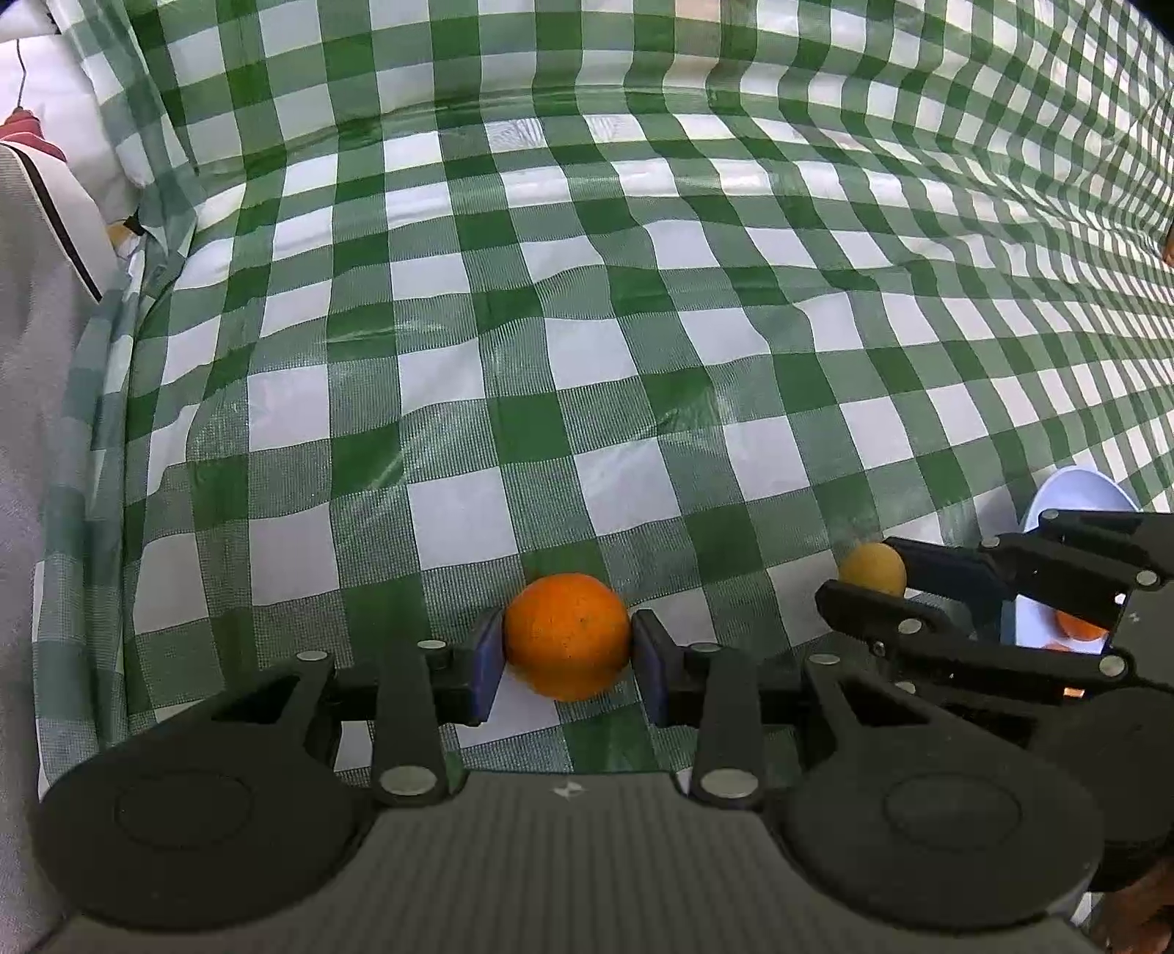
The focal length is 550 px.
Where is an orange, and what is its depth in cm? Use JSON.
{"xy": [564, 634], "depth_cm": 13.5}
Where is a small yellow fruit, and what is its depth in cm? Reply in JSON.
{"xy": [874, 564], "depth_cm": 16.6}
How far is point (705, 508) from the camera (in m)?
0.196
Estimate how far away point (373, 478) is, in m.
0.180
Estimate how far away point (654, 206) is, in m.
0.252
